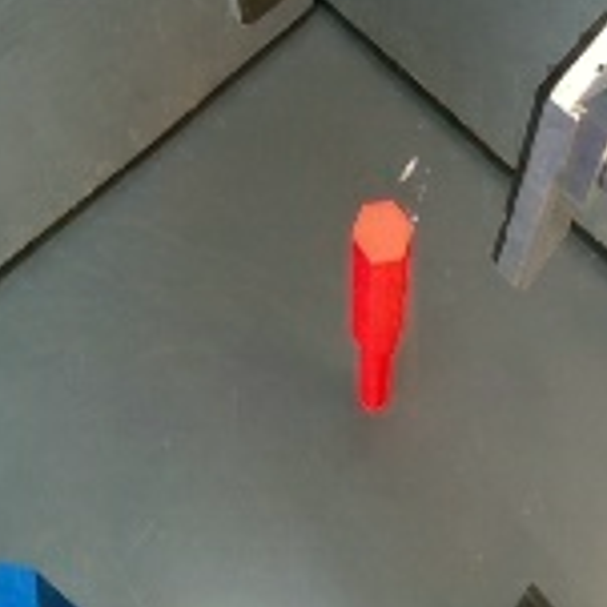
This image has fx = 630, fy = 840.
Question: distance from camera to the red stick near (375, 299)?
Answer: 239 millimeters.

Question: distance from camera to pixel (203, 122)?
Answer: 393 millimeters.

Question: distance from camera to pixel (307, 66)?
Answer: 409 millimeters.

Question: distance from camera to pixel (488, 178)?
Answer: 364 millimeters.

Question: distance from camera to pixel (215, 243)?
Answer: 356 millimeters.

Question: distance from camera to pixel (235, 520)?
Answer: 294 millimeters.

